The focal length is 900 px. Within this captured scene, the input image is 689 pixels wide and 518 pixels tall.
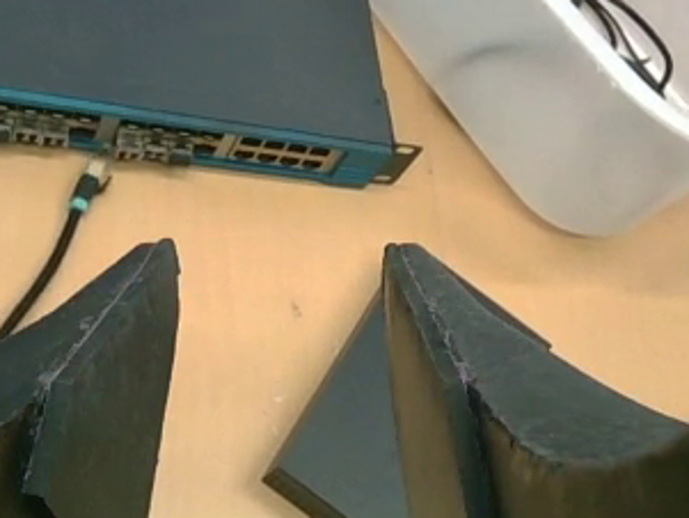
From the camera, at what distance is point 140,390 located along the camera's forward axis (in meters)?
0.121

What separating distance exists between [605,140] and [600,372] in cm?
14.5

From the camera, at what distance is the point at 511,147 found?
0.567 meters

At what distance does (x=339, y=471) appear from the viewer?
43.5 centimetres

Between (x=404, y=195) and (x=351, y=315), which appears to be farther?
(x=404, y=195)

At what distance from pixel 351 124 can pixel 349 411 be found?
6.43 inches

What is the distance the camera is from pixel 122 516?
11.2cm

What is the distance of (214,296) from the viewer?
0.477m

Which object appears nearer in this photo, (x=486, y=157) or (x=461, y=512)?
(x=461, y=512)

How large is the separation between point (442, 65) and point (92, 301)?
494mm

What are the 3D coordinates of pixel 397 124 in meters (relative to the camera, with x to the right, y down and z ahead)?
(0.034, -0.088, 0.584)

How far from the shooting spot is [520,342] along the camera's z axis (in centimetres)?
10.1

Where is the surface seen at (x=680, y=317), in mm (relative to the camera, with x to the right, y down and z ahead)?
(222, 37, 606)

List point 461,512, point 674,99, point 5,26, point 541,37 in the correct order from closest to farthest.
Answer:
point 461,512 < point 5,26 < point 541,37 < point 674,99

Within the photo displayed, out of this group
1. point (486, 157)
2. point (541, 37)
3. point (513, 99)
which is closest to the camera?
point (541, 37)

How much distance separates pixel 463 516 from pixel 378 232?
0.463 m

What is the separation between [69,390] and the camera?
0.287 feet

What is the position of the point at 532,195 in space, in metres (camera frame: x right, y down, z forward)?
(0.120, -0.041, 0.577)

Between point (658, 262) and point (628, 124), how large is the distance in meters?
0.170

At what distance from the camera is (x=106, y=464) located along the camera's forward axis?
10.2 cm

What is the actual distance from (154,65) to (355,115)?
119 mm

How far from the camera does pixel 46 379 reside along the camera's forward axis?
0.292 ft

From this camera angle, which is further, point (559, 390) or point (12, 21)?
point (12, 21)
